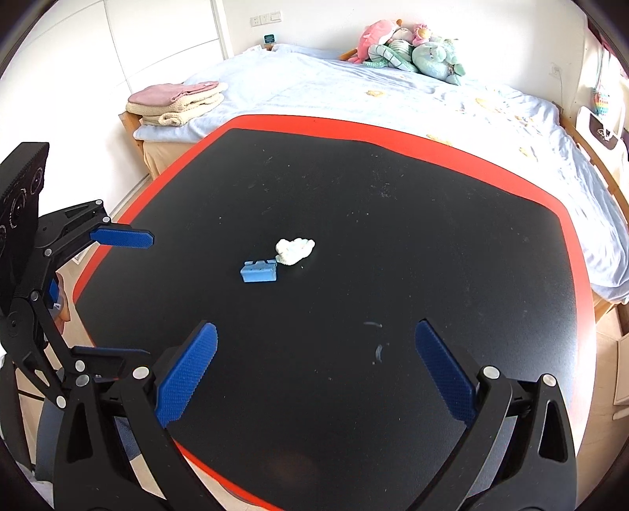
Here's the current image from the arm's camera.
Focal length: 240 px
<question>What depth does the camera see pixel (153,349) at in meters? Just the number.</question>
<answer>0.189</answer>
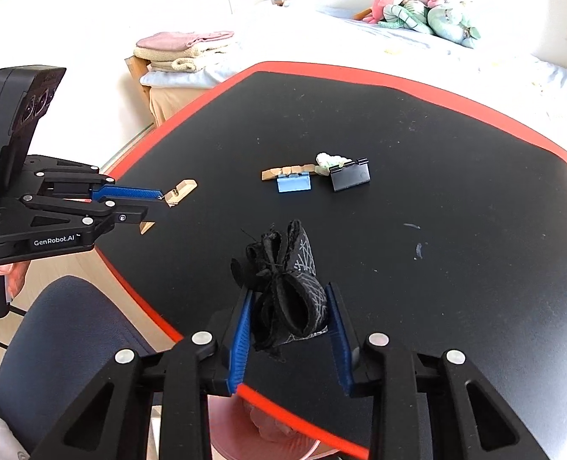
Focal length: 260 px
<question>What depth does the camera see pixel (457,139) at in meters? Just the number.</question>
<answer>0.272</answer>
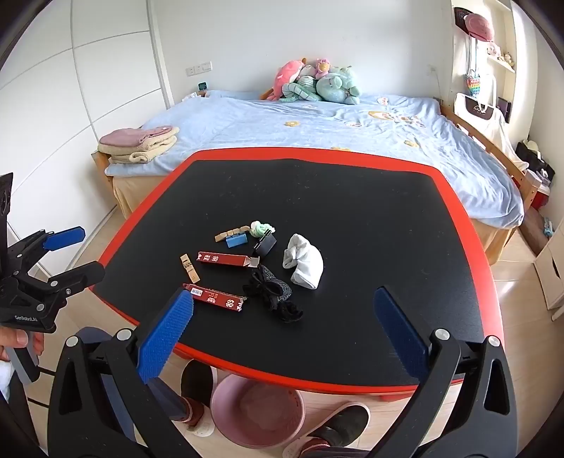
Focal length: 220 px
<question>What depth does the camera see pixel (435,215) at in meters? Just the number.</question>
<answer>0.336</answer>
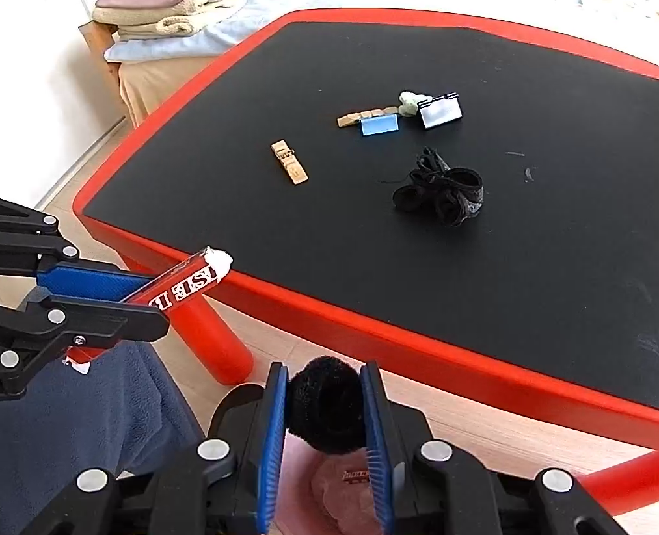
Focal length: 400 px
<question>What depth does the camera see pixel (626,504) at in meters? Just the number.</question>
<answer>0.328</answer>
